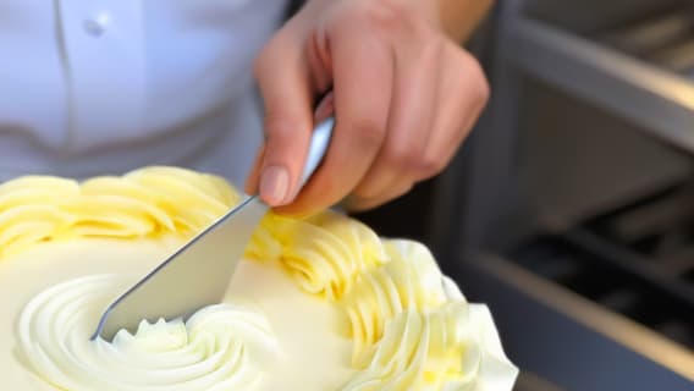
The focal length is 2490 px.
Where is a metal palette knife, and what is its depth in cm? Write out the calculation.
Position in the image: (199, 260)
Edge pixels: (97, 337), (331, 136)
Span in the image = √((331 − 97)² + (337 − 136)²) = 308 px
Physical span ≈ 11.9 cm
Depth = focal length × physical span ÷ span in the image = 2490 × 11.9 ÷ 308 = 96.2 cm
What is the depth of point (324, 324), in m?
0.961
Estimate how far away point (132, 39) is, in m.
1.100
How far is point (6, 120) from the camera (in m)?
1.119
